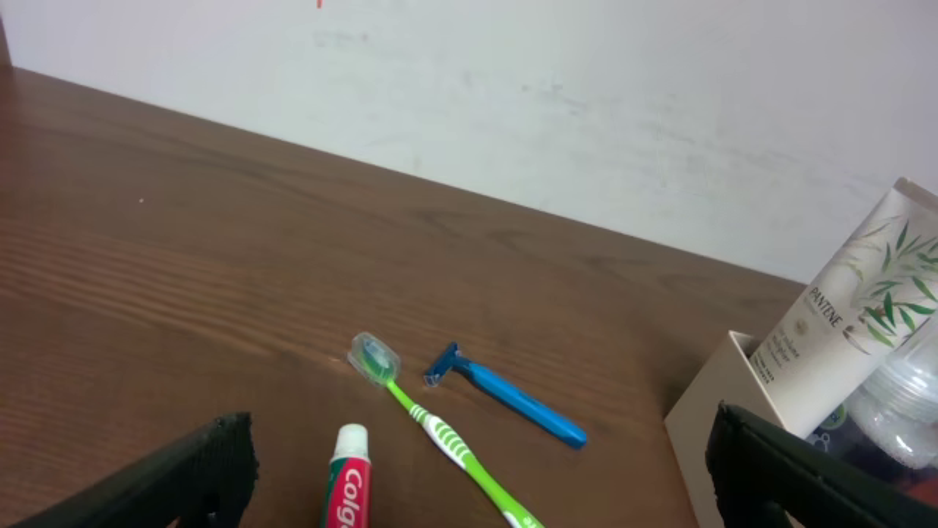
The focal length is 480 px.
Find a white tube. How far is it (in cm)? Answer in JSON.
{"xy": [868, 301], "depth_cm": 24.0}
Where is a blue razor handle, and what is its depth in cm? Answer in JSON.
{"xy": [487, 380], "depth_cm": 32.7}
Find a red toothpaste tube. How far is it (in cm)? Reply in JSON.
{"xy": [349, 467], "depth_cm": 23.9}
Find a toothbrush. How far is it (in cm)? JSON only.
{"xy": [373, 358], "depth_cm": 31.5}
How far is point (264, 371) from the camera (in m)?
0.300
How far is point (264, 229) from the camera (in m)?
0.429
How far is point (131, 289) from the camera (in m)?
0.326
